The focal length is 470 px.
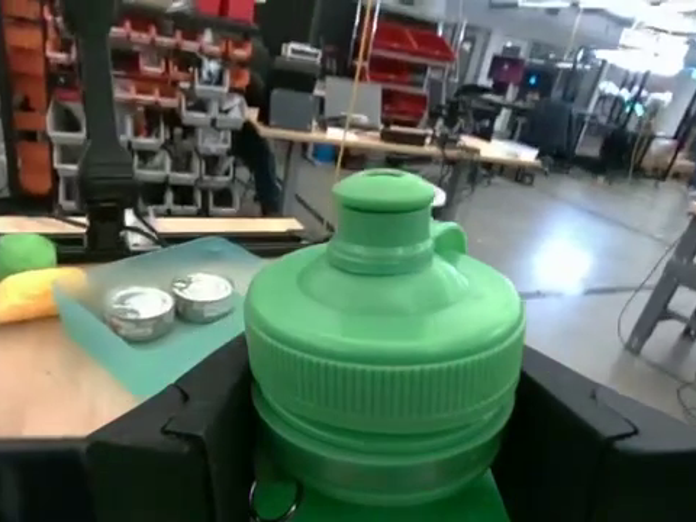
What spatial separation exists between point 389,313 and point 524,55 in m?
6.455

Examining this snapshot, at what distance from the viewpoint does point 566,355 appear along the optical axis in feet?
7.997

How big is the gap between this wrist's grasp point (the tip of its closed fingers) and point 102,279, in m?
0.564

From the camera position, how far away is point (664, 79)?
5594mm

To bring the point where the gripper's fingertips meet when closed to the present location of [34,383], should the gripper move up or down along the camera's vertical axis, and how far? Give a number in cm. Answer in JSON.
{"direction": "down", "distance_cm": 10.7}

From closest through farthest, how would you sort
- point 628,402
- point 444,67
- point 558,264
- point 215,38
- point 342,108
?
point 628,402 → point 215,38 → point 342,108 → point 558,264 → point 444,67

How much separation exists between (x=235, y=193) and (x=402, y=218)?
249.8 centimetres

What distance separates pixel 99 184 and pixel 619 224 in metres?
5.250

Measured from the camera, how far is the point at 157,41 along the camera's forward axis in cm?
200.2

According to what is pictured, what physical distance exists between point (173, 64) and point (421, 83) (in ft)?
11.084

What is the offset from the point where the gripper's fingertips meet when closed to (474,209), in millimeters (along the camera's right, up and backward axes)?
(1177, 500, -4370)

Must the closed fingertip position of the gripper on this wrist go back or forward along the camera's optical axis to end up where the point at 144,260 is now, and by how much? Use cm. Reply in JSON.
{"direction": "forward", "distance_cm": 51.4}

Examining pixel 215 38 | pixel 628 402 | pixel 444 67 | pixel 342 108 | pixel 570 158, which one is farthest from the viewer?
pixel 570 158

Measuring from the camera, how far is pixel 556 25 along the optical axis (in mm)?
5598

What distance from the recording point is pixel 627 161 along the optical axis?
237.04 inches

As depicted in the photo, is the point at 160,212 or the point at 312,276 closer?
the point at 312,276

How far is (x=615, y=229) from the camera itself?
4645mm

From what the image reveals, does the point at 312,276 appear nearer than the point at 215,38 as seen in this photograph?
Yes

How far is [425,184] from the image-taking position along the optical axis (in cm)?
8.0

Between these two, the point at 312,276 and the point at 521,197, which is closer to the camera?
the point at 312,276

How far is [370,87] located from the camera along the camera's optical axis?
8.988ft

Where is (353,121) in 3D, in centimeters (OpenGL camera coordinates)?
(2.4, 78.8, -265.7)

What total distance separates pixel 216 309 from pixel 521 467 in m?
0.569

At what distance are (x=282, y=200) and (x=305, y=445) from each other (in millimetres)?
2761

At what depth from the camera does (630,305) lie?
3.169 metres

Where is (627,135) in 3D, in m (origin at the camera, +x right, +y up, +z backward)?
(3.402, 1.532, -5.912)

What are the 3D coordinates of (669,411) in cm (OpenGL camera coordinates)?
(143.8, -67.5, -217.1)
